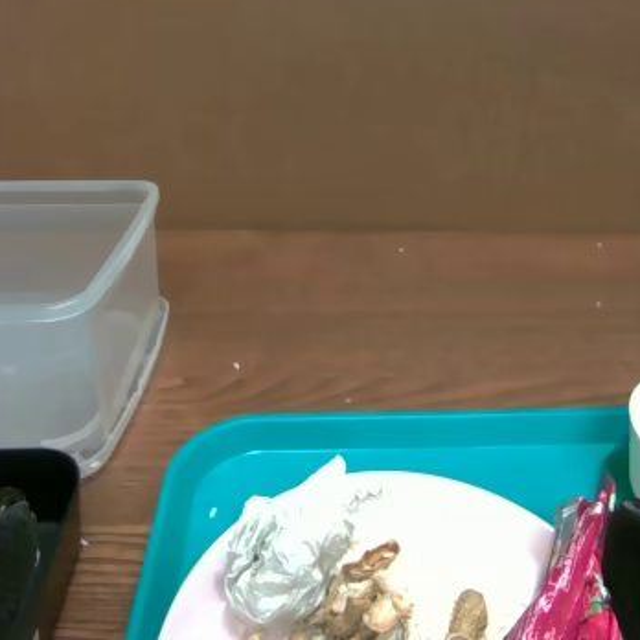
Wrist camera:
Please say if the teal serving tray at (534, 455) is on the left or right of the tool.
The teal serving tray? right.
Along the gripper's pointing direction, how far is the fingertip plane from the teal serving tray? Roughly is fine.
Something like 8 inches.
